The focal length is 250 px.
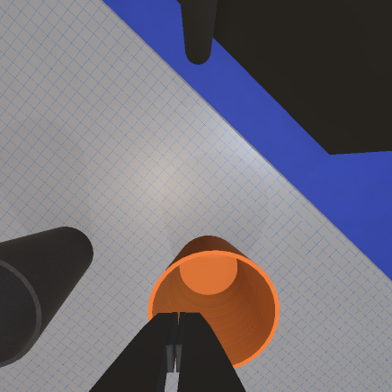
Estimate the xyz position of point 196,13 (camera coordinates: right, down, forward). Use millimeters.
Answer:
(1, -423, 607)

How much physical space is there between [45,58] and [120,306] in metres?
0.245

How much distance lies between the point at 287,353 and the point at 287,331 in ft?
0.088

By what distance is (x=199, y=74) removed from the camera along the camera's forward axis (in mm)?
917

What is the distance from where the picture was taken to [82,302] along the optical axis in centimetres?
26.2

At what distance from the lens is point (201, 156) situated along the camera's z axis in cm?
24.3

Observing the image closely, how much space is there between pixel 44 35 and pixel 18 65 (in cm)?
3.5

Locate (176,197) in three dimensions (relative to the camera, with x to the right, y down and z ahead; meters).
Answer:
(-0.019, 0.002, 0.248)

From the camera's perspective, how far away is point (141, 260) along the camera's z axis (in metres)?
0.256

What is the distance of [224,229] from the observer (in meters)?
0.252

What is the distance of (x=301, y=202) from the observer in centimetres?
24.8

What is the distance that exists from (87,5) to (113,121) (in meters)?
0.098

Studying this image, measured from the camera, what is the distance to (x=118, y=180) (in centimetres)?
24.6

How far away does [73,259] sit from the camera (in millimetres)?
207

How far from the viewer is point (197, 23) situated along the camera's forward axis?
0.645 meters

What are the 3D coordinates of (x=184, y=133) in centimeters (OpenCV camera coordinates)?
(-1.1, -5.8, 24.0)
